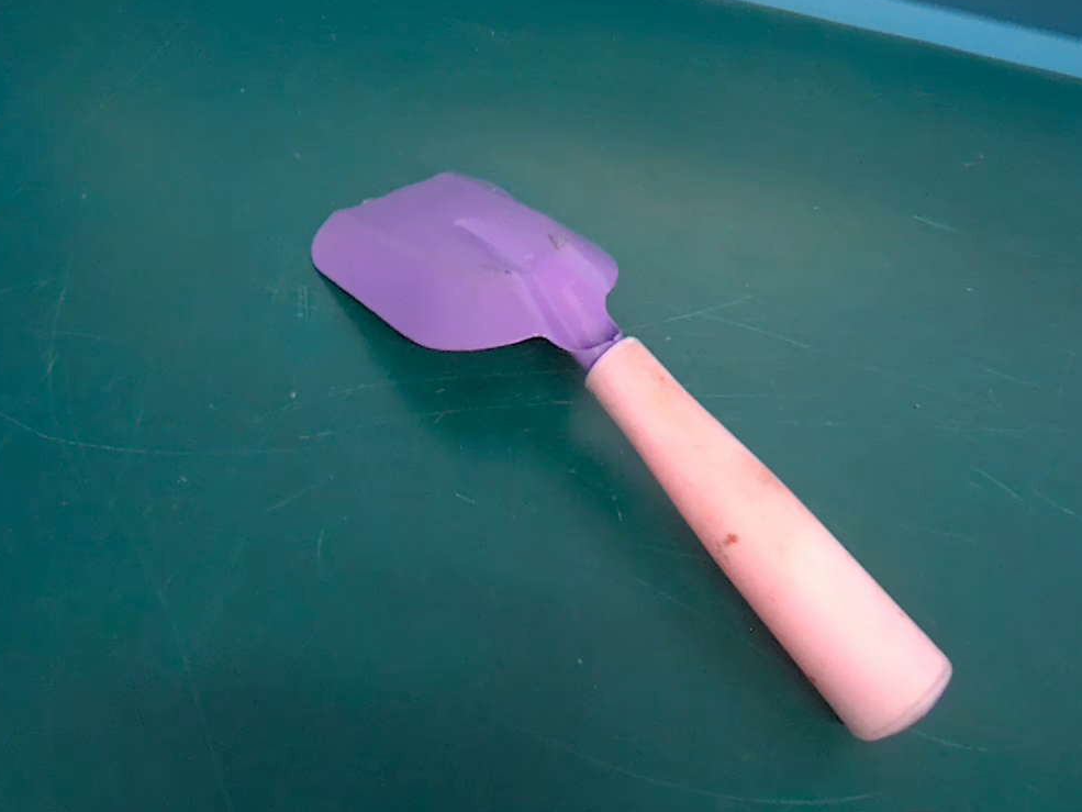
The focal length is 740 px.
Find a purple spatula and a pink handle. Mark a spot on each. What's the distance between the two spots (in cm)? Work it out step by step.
Purple spatula: at (476, 276), depth ~ 19.8 cm
Pink handle: at (863, 652), depth ~ 15.5 cm
Offset in the image plane ~ 11.7 cm
Depth offset = 19.8 - 15.5 = 4.3 cm
Total distance = sqrt(offset in the image plane**2 + depth offset**2) = sqrt(11.7**2 + 4.3**2) = 12.5 cm
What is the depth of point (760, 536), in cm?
16.6
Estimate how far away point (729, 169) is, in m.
0.289
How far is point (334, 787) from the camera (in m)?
0.150
